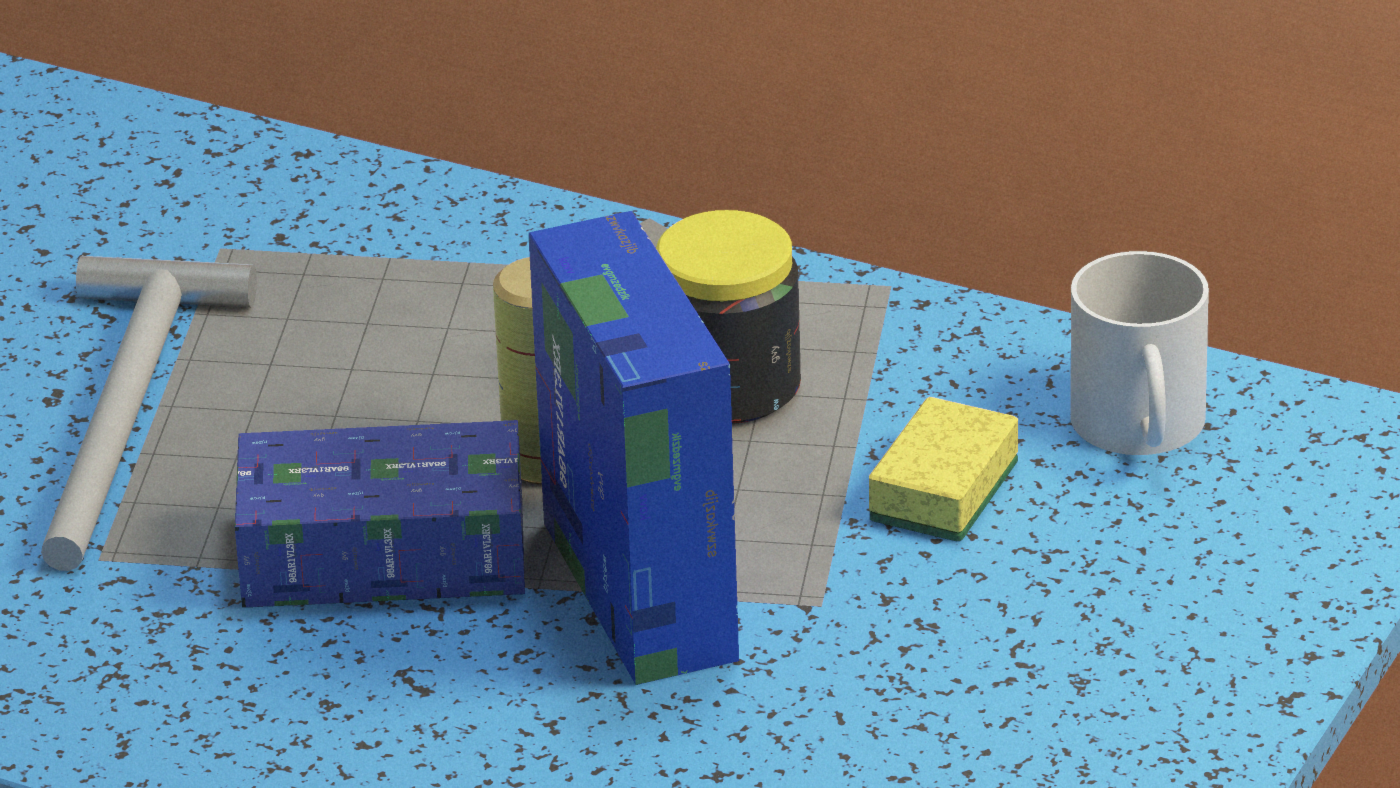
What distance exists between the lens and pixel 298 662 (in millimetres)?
3403

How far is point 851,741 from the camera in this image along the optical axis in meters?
3.33

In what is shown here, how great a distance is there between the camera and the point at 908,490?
11.404 ft

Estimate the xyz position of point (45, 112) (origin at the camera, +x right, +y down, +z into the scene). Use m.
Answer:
(-0.433, -0.186, 3.912)

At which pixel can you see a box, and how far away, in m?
[379,514], 3.420 m

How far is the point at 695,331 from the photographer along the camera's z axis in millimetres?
3301

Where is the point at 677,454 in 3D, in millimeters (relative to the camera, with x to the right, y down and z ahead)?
(-13, 34, 3296)

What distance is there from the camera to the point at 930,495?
3.47 metres

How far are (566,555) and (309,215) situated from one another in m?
0.43

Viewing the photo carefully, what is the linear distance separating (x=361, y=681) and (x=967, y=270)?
816 mm

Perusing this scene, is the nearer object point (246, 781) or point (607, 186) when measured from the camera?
point (246, 781)

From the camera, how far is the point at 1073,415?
357.1cm

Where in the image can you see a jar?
(742,301)

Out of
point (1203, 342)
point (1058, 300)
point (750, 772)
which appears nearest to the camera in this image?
point (750, 772)

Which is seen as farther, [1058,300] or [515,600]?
[1058,300]

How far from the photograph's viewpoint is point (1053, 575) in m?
3.45

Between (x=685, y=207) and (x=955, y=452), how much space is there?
2.264 feet

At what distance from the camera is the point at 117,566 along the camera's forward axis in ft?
11.44

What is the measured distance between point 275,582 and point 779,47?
0.75 metres
